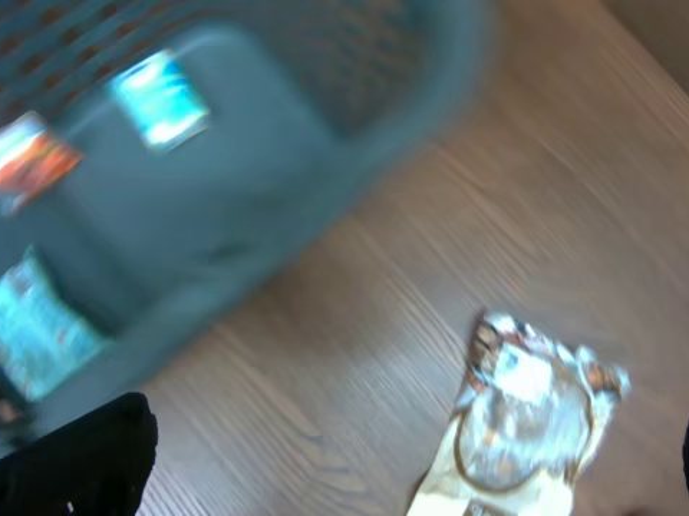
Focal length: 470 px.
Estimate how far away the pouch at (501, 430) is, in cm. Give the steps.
Real span: about 14.5 cm
Edges: (454, 413), (589, 462)
Apparent span = sqrt((589 - 454)^2 + (462 - 413)^2) = 144 px
Depth = focal length * real span / apparent span = 470 * 14.5 / 144 = 47.3 cm
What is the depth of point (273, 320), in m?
0.450
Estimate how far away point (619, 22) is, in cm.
52.7
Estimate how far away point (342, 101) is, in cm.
44.7
